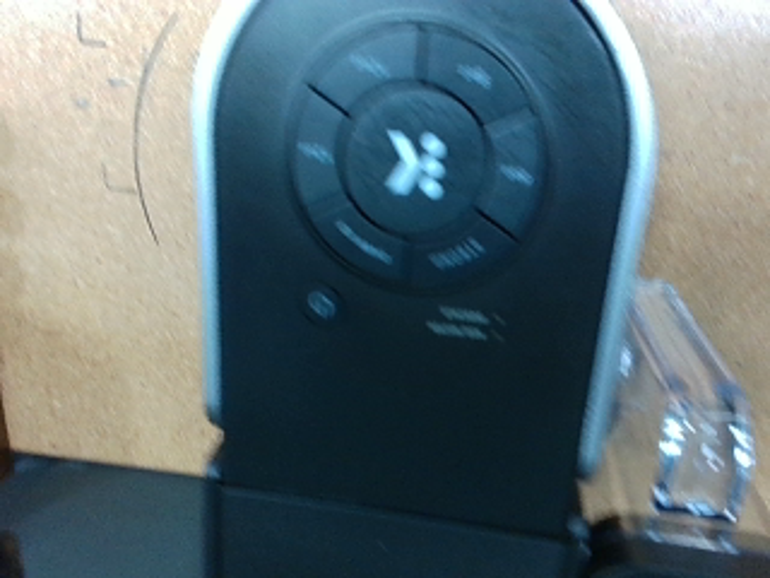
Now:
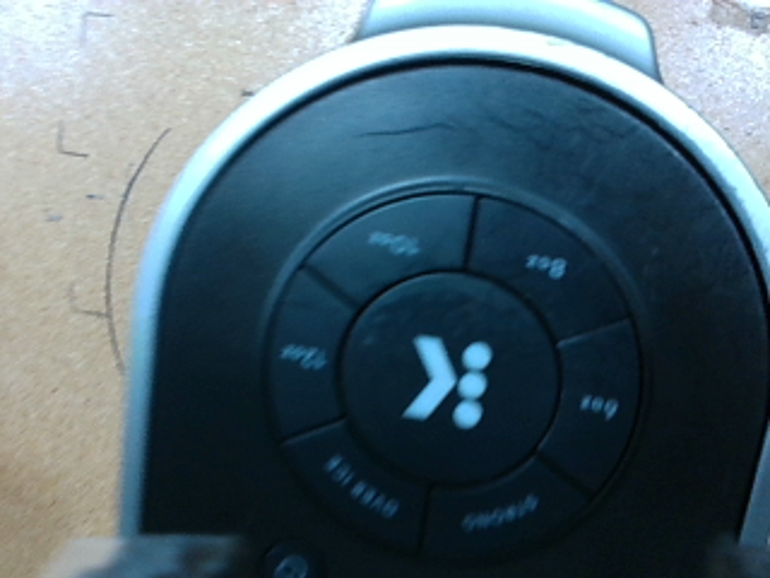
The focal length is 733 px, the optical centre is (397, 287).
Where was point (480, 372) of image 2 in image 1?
[433, 153]
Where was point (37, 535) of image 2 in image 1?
[96, 387]
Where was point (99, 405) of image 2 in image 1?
[139, 271]
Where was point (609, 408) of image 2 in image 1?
[521, 174]
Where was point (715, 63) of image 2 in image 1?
out of view
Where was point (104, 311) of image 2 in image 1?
[135, 188]
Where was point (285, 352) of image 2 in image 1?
[301, 149]
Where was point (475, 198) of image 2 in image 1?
[419, 26]
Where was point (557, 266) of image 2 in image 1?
[478, 72]
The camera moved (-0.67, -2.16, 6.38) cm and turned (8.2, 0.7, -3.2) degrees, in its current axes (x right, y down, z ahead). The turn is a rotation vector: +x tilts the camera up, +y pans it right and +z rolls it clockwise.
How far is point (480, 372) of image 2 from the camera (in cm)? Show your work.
Match in image 1: (433, 153)
Lens distortion: small
Without the rotation = (433, 153) rotated by (-8.2, -0.7, 3.2) degrees = (428, 261)
Shift in y = 261 - 372 = -111 px
Pixels from centre = 261 - 287 = -26 px
Depth = (focal length * move down - pixels from centre * move ahead) / shift = (733 * (-2.16) - (-26) * 6.38) / (-111) = (-1583.28 - (-165.88)) / (-111) = -1417.4 / (-111) = 12.8 cm
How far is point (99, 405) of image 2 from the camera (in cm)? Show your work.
Match in image 1: (139, 271)
Lens distortion: small
Without the rotation = (139, 271) rotated by (-8.2, -0.7, 3.2) degrees = (126, 362)
Shift in y = 362 - 405 = -43 px
Pixels from centre = 362 - 287 = 75 px
Depth = (focal length * move down - pixels from centre * move ahead) / shift = (733 * (-2.16) - 75 * 6.38) / (-43) = (-1583.28 - 478.5) / (-43) = -2061.78 / (-43) = 47.9 cm
